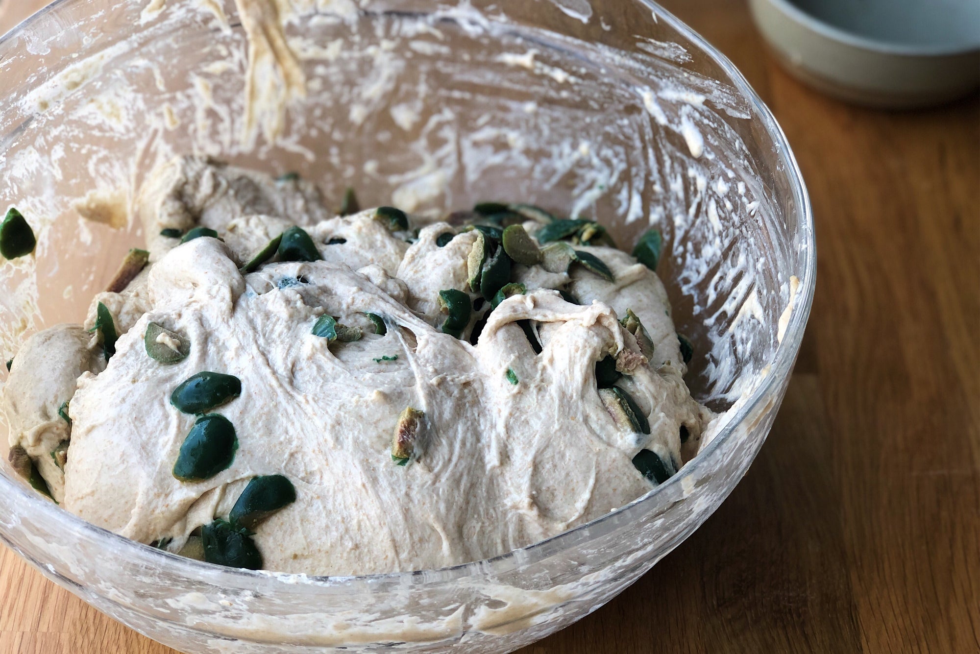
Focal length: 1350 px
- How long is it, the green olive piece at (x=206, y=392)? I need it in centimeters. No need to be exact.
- Measured end to end, the green olive piece at (x=206, y=392) is approximately 2 cm.
